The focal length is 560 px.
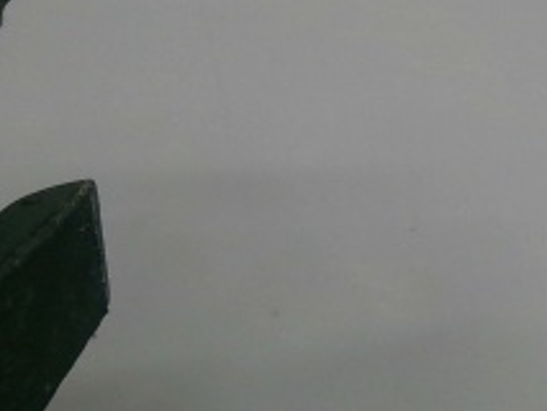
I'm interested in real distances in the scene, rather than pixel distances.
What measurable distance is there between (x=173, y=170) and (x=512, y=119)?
0.488 feet

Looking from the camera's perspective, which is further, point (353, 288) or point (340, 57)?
point (340, 57)

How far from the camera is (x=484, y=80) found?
0.256 m

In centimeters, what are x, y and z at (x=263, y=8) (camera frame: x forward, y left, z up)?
(27.5, 0.5, 9.9)

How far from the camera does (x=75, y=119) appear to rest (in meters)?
0.209

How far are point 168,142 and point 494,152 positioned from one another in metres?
0.130

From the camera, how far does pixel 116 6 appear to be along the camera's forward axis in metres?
0.262

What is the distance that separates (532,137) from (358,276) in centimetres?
11.4

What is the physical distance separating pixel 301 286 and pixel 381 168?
0.063m

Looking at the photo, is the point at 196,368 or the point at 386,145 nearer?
the point at 196,368

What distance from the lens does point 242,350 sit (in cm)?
15.7

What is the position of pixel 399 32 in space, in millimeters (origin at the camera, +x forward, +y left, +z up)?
(275, -64, 88)

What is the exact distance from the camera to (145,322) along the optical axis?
0.526ft

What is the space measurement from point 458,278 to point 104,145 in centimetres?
13.1

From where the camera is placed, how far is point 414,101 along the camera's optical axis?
24.0 centimetres

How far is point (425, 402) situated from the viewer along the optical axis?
0.152 metres

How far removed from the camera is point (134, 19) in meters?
0.256

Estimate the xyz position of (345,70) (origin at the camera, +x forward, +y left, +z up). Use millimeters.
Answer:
(249, -33, 62)

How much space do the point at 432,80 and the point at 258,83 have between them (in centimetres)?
8.2

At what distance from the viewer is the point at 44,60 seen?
0.754ft
